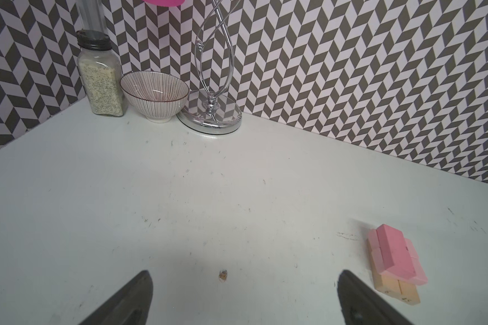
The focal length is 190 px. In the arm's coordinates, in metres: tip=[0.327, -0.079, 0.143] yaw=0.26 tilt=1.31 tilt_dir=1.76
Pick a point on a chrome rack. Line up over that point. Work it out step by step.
Chrome rack: at (211, 115)
Going straight down, the gripper lands: below the image
Offset right in the image: about -0.034 m
Offset up in the image: about 0.335 m
Image right, in the arm's axes = (cos(yaw), sin(yaw)) = (cos(0.26), sin(0.26)) = (0.966, 0.257)
Image up, in the arm's axes = (-sin(yaw), cos(yaw)) = (-0.257, 0.966)
Move = offset right * image right + offset up * image up = -0.034 * (0.966, 0.257) + 0.335 * (-0.257, 0.966) = (-0.119, 0.315) m
Target = tip + move = (0.327, -0.079) + (-0.119, 0.315) = (0.208, 0.236) m
Length of the move = sqrt((-0.119)^2 + 0.315^2) = 0.337 m
Lined up to begin with (within 0.02 m)? 0.337 >= 0.02, so no
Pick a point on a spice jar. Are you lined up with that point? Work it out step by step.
Spice jar: at (101, 77)
Going straight down, the gripper lands: below the image
Offset right in the image: about -0.219 m
Offset up in the image: about 0.292 m
Image right, in the arm's axes = (cos(yaw), sin(yaw)) = (cos(0.26), sin(0.26)) = (0.966, 0.257)
Image up, in the arm's axes = (-sin(yaw), cos(yaw)) = (-0.257, 0.966)
Move = offset right * image right + offset up * image up = -0.219 * (0.966, 0.257) + 0.292 * (-0.257, 0.966) = (-0.287, 0.226) m
Target = tip + move = (0.327, -0.079) + (-0.287, 0.226) = (0.040, 0.147) m
Length of the move = sqrt((-0.287)^2 + 0.226^2) = 0.365 m
Lined up (within 0.02 m)? 0.365 >= 0.02, so no
